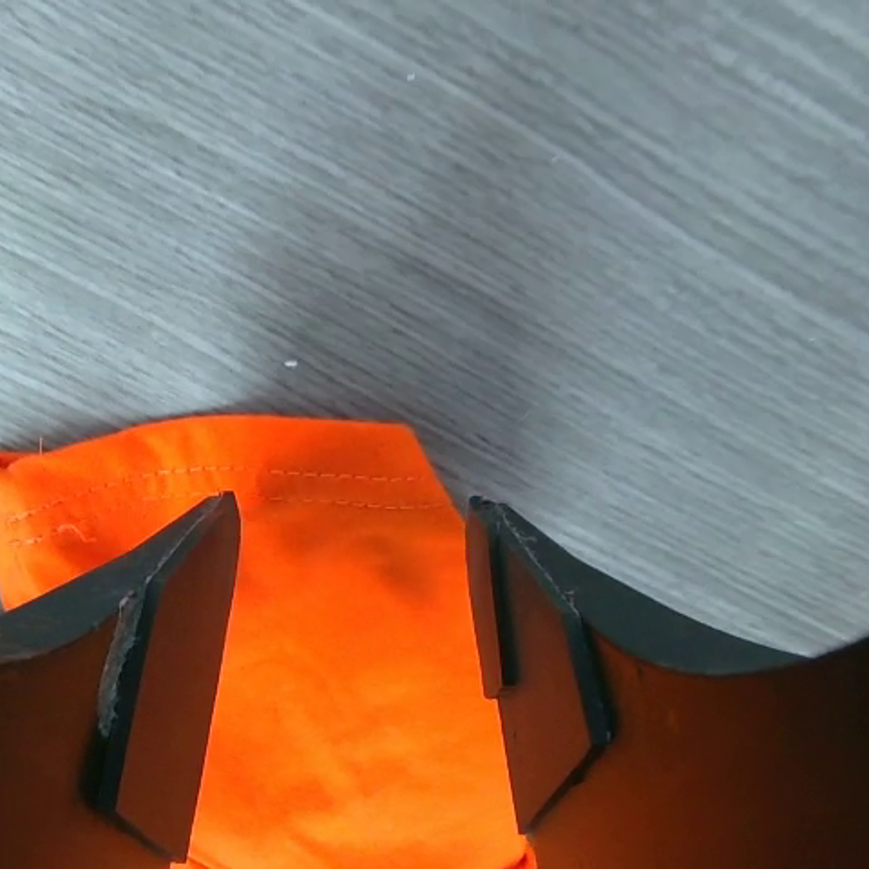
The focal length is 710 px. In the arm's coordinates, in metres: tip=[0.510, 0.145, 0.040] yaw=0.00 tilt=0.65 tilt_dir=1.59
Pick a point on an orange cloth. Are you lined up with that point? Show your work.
Orange cloth: at (353, 755)
Spot straight below the gripper: (355, 497)
Gap right in the picture ≈ 0.000 m
Gap up in the picture ≈ -0.064 m
Picture right, in the arm's axes = (cos(yaw), sin(yaw)) = (cos(0.00), sin(0.00)) = (1.000, 0.000)
Picture up, in the arm's axes = (-sin(yaw), cos(yaw)) = (0.000, 1.000)
Move = gap right * picture right + gap up * picture up = 0.000 * (1.000, 0.000) + (-0.064) * (0.000, 1.000) = (0.000, -0.064) m
New position = tip + move = (0.510, 0.145) + (0.000, -0.064) = (0.510, 0.081) m
Distance to move = sqrt(0.000^2 + (-0.064)^2) = 0.064 m
Lined up (within 0.02 m)? 0.064 >= 0.02, so no
